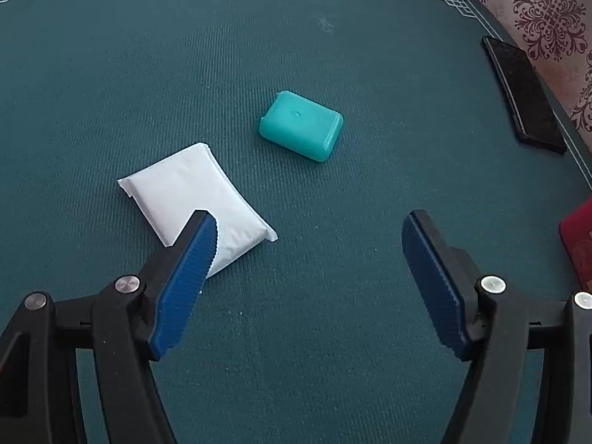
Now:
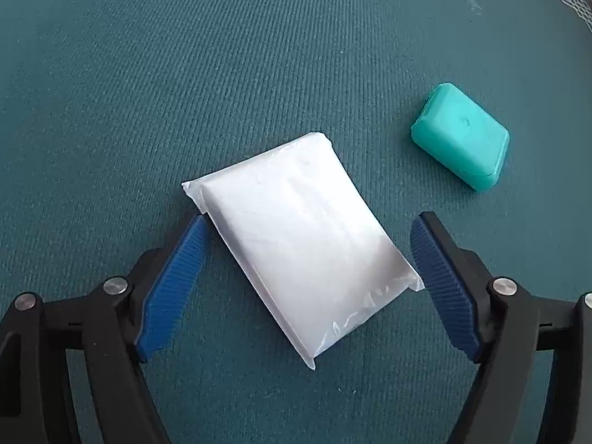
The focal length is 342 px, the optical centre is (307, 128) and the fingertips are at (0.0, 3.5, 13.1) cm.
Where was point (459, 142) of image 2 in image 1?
[293, 130]
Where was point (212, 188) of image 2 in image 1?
[133, 181]
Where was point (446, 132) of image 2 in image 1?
[281, 124]
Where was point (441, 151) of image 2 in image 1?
[281, 139]
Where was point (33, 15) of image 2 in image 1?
out of view
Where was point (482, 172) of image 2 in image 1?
[317, 147]
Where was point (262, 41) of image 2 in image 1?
[154, 89]
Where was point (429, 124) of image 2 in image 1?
[267, 121]
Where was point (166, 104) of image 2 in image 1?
[96, 142]
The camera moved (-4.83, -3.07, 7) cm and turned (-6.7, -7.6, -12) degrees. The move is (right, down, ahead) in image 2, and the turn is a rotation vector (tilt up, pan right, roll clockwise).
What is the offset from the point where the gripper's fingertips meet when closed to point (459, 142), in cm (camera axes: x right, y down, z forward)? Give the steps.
Match in image 1: (293, 130)
Lens distortion: too large to triangulate
Depth by eye ≈ 14.8 cm
Right of the camera ≈ 7.1 cm
Down from the camera ≈ 0.7 cm
Offset = (right, down, depth) − fingertips = (7.1, 0.7, 14.8) − (0.0, 3.5, 13.1) = (7.1, -2.8, 1.7) cm
Between the fingers? no
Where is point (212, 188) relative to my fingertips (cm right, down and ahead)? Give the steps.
Match in image 1: (133, 181)
Lens distortion: significant, but it mostly cancels in the depth
With the camera's turn undone = (133, 181) rotated by (6.7, 7.6, 12) degrees = (185, 109)
Shift in y = 109 − 188 = -79 px
Pixels from centre = 109 − 128 = -19 px
Depth = (focal length × move down − pixels from centre × move ahead) / shift = (342 × (-3.07) − (-19) × 7) / (-79) = (-1049.94 − (-133)) / (-79) = -916.94 / (-79) = 11.6 cm
Right of the camera ≈ -3.4 cm
Down from the camera ≈ 2.1 cm
Offset = (right, down, depth) − fingertips = (-3.4, 2.1, 11.6) − (0.0, 3.5, 13.1) = (-3.4, -1.4, -1.5) cm
Between the fingers? maybe
